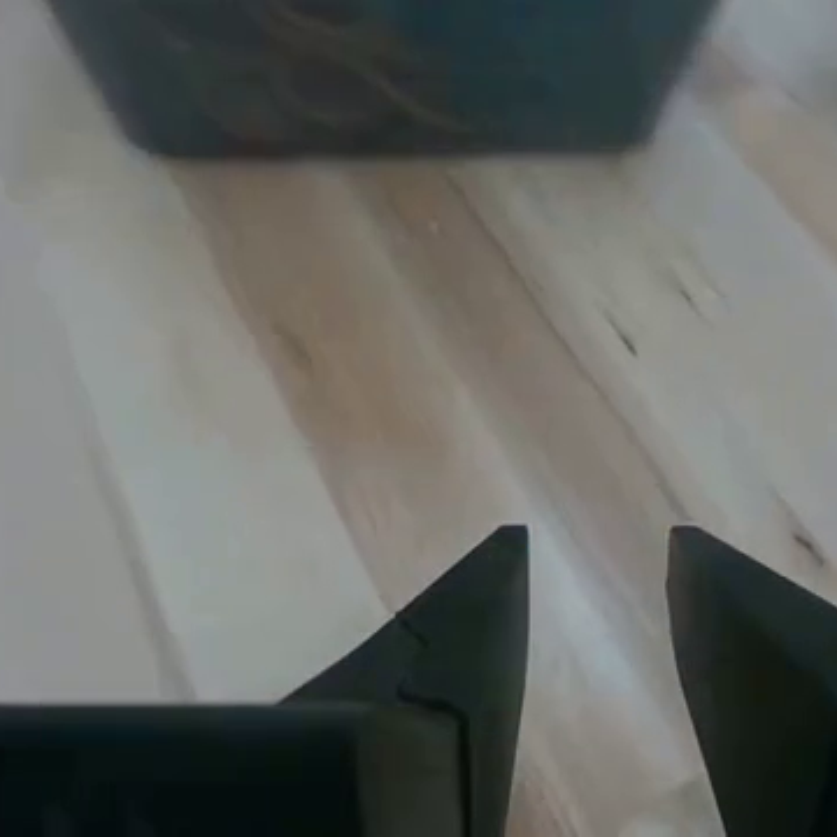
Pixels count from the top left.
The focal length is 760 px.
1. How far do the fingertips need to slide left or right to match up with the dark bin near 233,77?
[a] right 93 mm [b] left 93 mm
[b] left 93 mm
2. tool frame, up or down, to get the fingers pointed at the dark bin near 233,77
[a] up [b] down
[a] up
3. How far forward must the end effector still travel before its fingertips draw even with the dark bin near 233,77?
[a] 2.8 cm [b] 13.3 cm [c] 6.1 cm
[b] 13.3 cm
